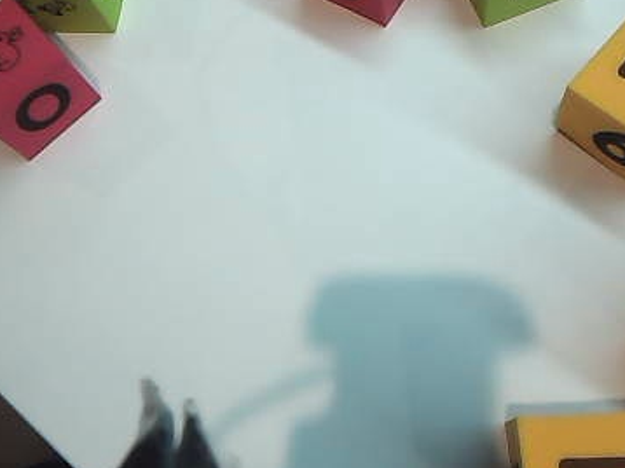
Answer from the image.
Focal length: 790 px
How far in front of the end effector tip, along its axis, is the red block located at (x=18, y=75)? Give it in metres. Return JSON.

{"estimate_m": 0.272}

